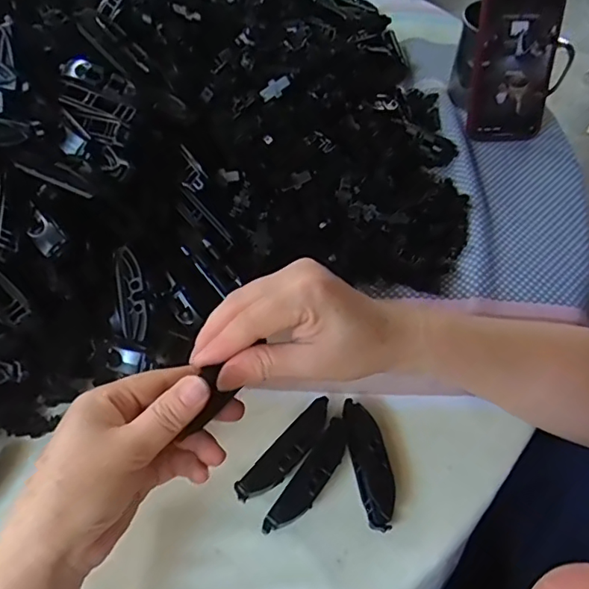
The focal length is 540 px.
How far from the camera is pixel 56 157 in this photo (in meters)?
0.371

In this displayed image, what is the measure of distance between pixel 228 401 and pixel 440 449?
14.1 cm

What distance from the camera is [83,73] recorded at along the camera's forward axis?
406mm

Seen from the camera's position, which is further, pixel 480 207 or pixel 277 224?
pixel 480 207

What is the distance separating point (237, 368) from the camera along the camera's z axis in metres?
0.291

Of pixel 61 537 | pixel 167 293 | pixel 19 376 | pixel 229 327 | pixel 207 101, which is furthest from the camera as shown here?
pixel 207 101

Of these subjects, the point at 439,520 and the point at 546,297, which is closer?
the point at 439,520

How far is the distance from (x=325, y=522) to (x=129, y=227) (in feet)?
0.777

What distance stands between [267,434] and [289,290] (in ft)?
0.347

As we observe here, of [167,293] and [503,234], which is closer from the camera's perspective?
[167,293]

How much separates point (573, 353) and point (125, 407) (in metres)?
0.263

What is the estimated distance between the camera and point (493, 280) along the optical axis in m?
0.432

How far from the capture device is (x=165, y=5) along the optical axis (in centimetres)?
45.4

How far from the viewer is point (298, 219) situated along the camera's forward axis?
428 mm

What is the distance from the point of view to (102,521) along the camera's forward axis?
0.250 meters

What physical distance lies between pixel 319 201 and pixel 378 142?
8.9 centimetres

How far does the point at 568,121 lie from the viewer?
236.2 cm

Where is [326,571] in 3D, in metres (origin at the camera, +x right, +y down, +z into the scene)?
(0.018, 0.155, 0.299)

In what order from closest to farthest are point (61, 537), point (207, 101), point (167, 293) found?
point (61, 537) → point (167, 293) → point (207, 101)

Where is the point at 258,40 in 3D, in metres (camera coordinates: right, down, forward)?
(-0.031, -0.225, 0.479)

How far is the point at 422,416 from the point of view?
35.5cm

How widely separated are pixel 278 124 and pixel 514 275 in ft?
0.755

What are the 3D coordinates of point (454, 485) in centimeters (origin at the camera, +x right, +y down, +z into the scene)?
(10.0, 11.9, 33.1)
